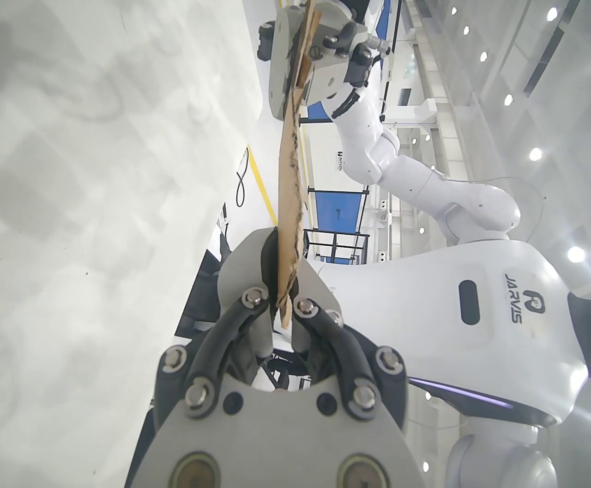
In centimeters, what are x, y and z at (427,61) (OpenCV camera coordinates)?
(339.9, -436.3, 479.9)

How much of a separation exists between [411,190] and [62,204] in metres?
0.587

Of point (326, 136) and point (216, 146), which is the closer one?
point (216, 146)

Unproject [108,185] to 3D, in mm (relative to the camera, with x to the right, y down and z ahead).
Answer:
(-180, -65, 221)

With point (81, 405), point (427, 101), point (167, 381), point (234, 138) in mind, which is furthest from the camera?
point (427, 101)

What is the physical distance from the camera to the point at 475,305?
0.314 meters

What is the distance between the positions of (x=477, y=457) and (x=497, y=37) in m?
6.399

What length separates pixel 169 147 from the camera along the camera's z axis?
298mm

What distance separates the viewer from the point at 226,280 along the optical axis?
0.103m

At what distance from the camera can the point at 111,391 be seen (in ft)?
0.781

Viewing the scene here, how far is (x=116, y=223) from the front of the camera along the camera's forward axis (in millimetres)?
235

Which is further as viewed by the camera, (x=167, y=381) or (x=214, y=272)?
(x=214, y=272)

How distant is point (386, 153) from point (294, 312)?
510 mm

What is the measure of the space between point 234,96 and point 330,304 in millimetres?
506

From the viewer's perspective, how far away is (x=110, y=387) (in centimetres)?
23.6

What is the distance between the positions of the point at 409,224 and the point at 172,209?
574.2 centimetres

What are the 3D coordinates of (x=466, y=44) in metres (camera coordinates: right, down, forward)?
(3.891, -4.294, 4.150)

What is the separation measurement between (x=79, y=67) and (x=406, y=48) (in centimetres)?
666.2

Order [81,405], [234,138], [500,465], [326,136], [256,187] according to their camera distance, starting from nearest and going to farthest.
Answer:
[81,405] → [500,465] → [234,138] → [256,187] → [326,136]

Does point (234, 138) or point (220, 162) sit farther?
point (234, 138)

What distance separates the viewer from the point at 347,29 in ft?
0.465

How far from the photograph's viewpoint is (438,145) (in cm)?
481.5

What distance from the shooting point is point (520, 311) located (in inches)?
10.93
